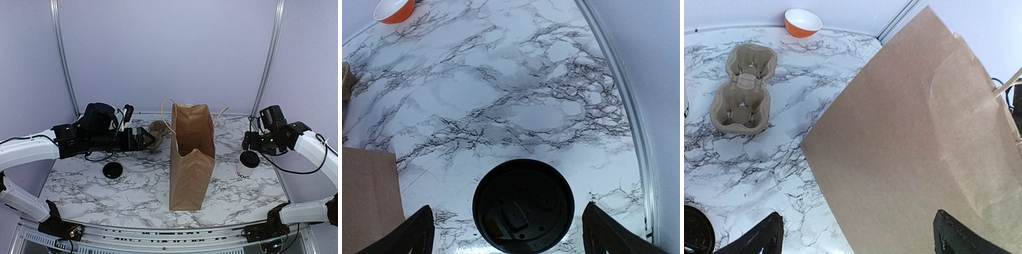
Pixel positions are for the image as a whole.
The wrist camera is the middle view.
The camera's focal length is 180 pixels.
Is the black lid seen at 523,205 at a distance of less than 2.2 cm from the tips of the gripper fingers? (yes/no)
no
